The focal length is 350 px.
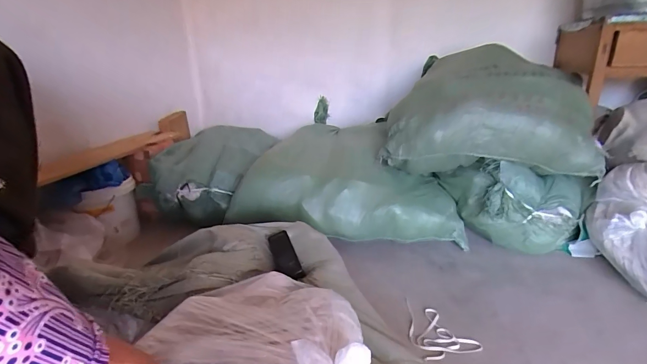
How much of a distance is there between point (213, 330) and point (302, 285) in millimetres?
201

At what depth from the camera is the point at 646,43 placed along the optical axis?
1263 millimetres

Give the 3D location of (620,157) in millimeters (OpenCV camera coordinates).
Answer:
(1125, -93, 1315)

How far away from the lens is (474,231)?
1.441 metres

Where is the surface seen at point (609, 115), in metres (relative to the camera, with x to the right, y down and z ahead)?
(1.250, -0.292, 1.520)

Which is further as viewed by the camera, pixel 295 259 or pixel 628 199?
pixel 628 199

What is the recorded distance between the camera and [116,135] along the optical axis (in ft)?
6.154

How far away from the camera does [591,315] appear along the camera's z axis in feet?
3.071

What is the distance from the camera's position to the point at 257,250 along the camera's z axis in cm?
86.2

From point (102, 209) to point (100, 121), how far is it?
730 mm

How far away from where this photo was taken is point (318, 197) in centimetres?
132.4

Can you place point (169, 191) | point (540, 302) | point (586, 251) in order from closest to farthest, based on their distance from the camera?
point (540, 302) → point (586, 251) → point (169, 191)

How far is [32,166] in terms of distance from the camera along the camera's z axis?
0.605 meters

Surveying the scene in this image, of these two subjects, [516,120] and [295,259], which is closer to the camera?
[295,259]

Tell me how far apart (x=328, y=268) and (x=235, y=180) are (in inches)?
32.23

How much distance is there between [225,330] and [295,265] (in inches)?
13.50

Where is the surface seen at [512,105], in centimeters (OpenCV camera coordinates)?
(64.5, -26.0, 118.6)

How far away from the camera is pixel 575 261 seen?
1237 mm

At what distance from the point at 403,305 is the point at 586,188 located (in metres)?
0.866

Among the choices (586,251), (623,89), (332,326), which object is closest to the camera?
(332,326)

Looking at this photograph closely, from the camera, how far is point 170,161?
1.654 metres

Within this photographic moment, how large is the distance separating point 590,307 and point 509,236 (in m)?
0.372

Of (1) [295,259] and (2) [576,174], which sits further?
(2) [576,174]
